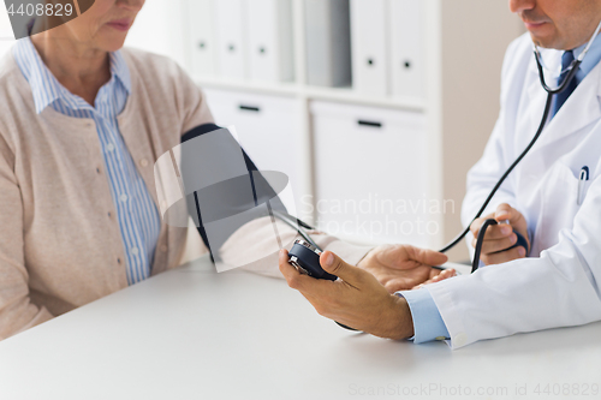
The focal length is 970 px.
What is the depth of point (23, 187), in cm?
134.5
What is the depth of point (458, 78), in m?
2.027
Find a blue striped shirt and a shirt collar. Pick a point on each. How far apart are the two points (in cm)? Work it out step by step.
Blue striped shirt: pixel (112, 150), depth ≈ 142.2 cm
Shirt collar: pixel (49, 82), depth ≈ 136.6 cm
Offset across the image ≈ 12.1 cm
Depth offset = 142.2 − 136.6 = 5.6 cm
Total distance = √(offset across the image² + depth offset²) = √(12.1² + 5.6²) = 13.3 cm
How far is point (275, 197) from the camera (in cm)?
124.7
